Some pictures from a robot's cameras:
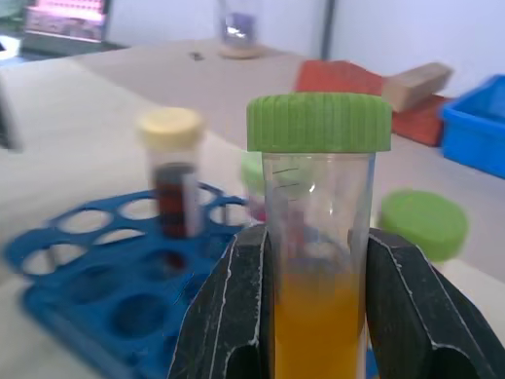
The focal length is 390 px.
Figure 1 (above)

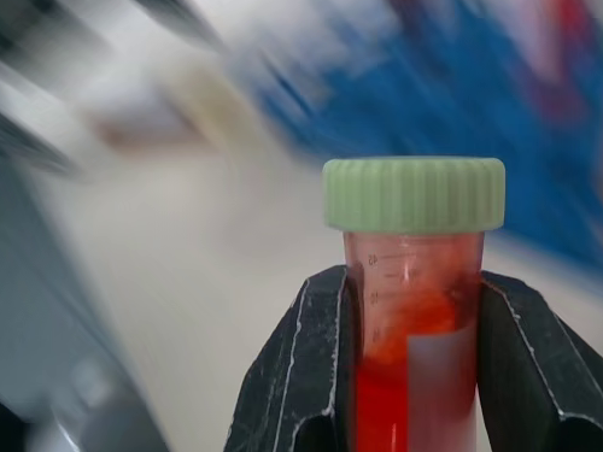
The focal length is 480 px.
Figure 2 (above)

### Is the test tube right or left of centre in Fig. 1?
Left.

